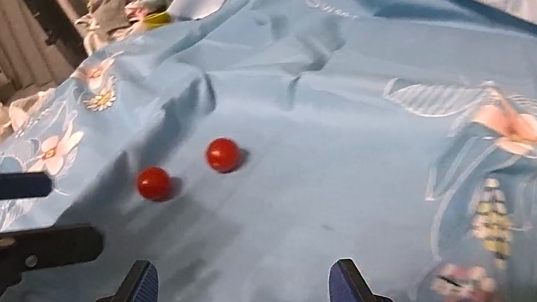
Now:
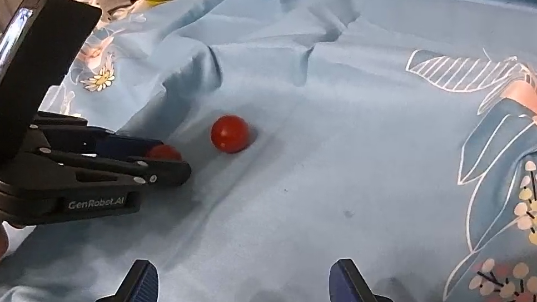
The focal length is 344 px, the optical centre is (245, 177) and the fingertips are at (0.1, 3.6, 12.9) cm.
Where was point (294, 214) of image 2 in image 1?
[281, 228]
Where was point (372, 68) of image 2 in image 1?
[354, 95]
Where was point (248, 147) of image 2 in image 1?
[239, 167]
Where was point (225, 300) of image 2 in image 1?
out of view
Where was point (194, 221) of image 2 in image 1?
[189, 233]
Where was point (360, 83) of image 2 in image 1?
[343, 109]
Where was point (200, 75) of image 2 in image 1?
[196, 99]
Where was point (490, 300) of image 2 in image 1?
[448, 298]
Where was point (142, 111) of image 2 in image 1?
[141, 132]
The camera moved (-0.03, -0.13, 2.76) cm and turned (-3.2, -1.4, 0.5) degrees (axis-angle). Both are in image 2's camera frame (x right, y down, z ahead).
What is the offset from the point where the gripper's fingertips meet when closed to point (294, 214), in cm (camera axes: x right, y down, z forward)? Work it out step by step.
Same point in image 1: (281, 228)
Lens distortion: small
With the camera's turn undone = (281, 228) rotated by (3.2, 1.4, -0.5) degrees = (290, 208)
Parallax in y = 208 − 214 = -6 px, too small to triangulate
Depth by eye ≈ 20.1 cm
Right of the camera = (x − centre x) × depth ÷ focal length = (294 − 245) × 20.1 ÷ 344 = 2.9 cm
Down from the camera = (y − centre y) × depth ÷ focal length = (214 − 177) × 20.1 ÷ 344 = 2.2 cm
Offset = (right, down, depth) − fingertips = (2.9, 2.2, 20.1) − (0.1, 3.6, 12.9) = (2.8, -1.4, 7.2) cm
Is that point where the fingertips would close? no
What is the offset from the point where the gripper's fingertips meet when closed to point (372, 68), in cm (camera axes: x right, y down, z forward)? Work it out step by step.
Same point in image 1: (354, 95)
Lens distortion: too large to triangulate
Depth by eye ≈ 24.7 cm
Right of the camera ≈ 10.0 cm
Down from the camera ≈ -8.5 cm
Offset = (right, down, depth) − fingertips = (10.0, -8.5, 24.7) − (0.1, 3.6, 12.9) = (9.9, -12.1, 11.8) cm
Is that point where the fingertips would close? no
